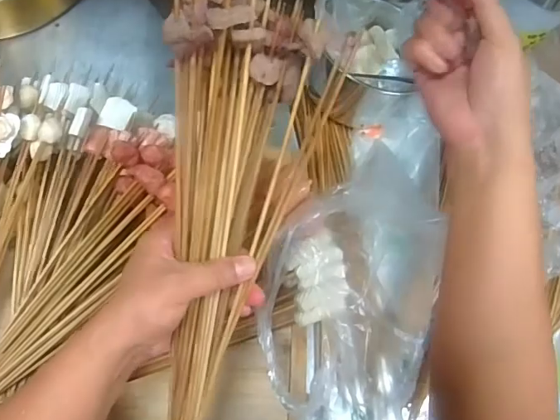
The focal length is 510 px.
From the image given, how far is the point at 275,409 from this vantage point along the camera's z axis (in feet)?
1.673

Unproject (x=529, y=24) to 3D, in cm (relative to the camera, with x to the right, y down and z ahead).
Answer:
(41.8, -30.7, 73.4)

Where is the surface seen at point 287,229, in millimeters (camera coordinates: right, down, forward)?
(7, 18, 476)

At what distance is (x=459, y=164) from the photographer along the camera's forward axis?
0.316 meters

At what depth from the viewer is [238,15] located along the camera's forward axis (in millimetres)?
290

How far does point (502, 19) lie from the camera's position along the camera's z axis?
0.948 feet

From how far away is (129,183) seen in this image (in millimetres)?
476

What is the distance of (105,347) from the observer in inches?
12.41

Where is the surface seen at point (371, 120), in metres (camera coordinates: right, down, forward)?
(0.118, -0.113, 0.638)

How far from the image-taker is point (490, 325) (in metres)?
0.285

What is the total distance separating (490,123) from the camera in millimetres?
297

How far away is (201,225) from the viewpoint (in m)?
0.343
